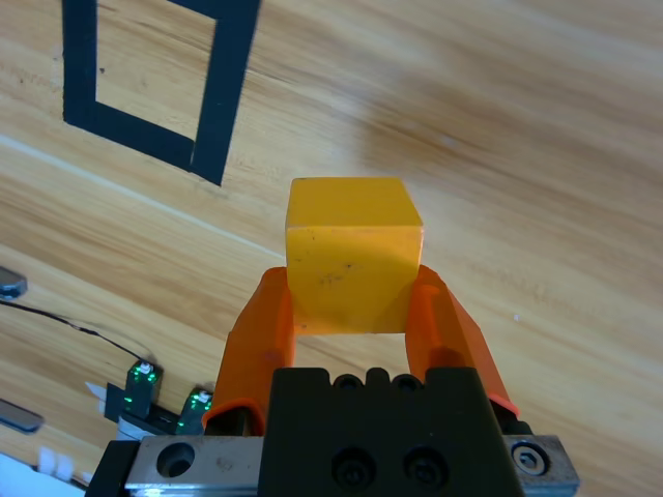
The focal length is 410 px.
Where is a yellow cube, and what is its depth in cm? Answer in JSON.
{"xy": [353, 228], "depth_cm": 11.8}
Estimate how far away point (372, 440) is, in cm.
6.8
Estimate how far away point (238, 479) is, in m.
0.073
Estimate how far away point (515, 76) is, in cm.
17.5
